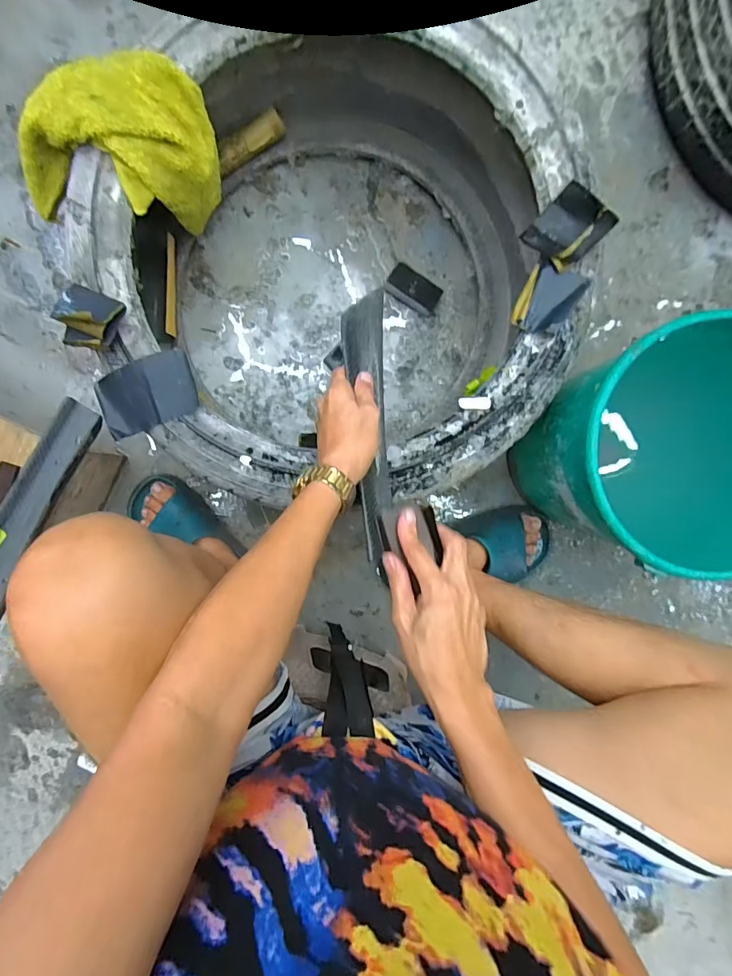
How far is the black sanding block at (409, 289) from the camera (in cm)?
69.9
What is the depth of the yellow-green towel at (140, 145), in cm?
51.3
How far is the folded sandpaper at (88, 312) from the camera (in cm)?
47.1
